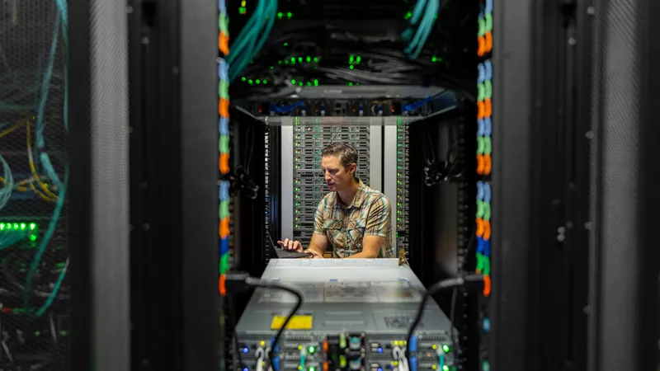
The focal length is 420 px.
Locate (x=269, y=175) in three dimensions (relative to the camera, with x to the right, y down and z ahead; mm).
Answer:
(-278, -47, 1912)

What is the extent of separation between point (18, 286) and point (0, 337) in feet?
0.50

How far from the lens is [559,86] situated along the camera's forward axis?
2.64 feet

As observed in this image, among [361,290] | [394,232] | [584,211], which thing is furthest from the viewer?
[394,232]

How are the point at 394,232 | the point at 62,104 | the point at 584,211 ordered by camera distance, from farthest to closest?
the point at 394,232 → the point at 62,104 → the point at 584,211

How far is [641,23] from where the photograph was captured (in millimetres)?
790

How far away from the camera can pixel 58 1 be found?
1.05m

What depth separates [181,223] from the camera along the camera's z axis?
809mm

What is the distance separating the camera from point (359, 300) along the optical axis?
1227 mm

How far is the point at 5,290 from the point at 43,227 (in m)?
0.21

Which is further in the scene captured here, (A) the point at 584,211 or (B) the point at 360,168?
(B) the point at 360,168

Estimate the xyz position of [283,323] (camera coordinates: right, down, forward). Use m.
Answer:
(-0.11, 0.32, 0.98)

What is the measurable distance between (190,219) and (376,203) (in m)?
1.60

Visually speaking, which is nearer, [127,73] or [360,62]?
[127,73]

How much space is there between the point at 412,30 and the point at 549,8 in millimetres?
405

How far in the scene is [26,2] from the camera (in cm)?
106

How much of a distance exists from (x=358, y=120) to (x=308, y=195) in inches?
49.4

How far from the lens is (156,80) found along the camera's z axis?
0.81 meters

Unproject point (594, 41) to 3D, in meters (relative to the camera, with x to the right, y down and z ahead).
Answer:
(0.50, -0.27, 0.79)

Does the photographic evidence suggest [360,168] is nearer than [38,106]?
No

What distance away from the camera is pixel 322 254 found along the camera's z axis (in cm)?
241

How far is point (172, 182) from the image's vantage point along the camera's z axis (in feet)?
2.66

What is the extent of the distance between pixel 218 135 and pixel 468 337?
77 centimetres
